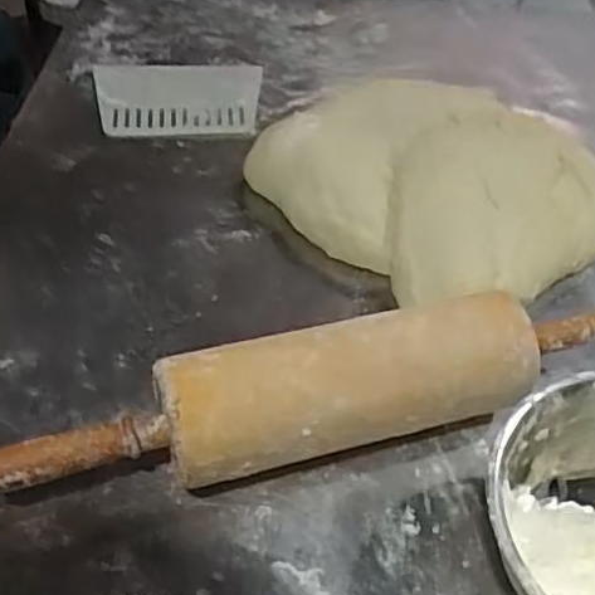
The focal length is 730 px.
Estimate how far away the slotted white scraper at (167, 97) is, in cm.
65.8
